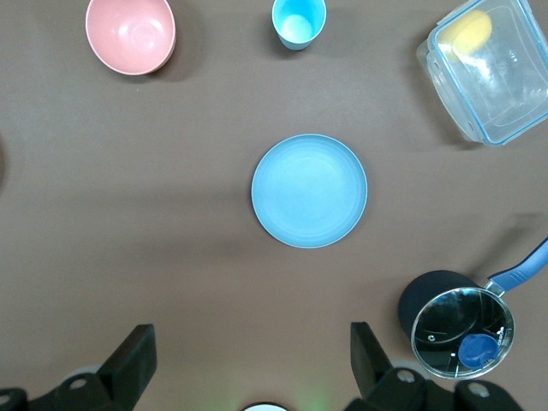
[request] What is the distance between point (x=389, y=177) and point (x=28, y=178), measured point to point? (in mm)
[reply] about 647 millimetres
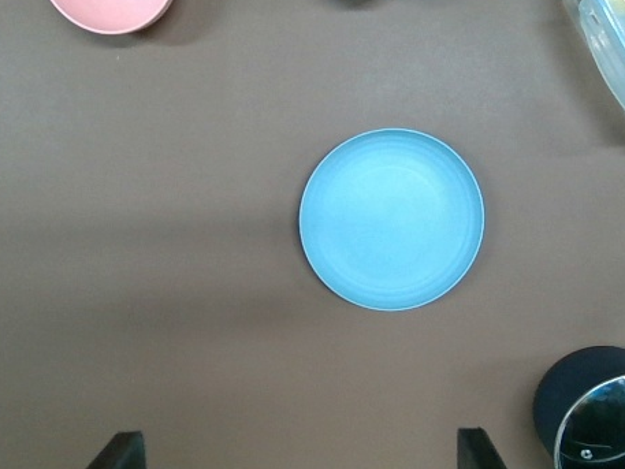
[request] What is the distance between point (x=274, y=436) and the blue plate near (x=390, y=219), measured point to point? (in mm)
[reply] about 300 millimetres
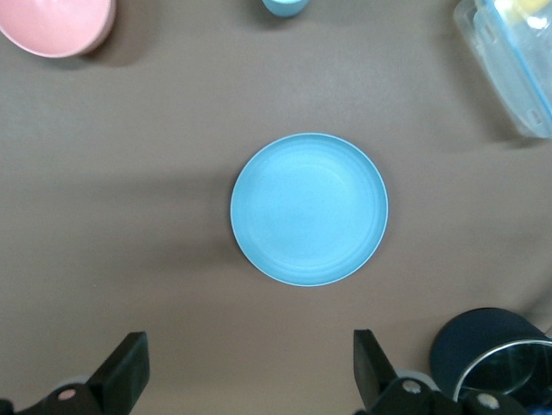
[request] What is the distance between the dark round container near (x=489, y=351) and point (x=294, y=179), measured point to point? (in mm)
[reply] about 309 millimetres
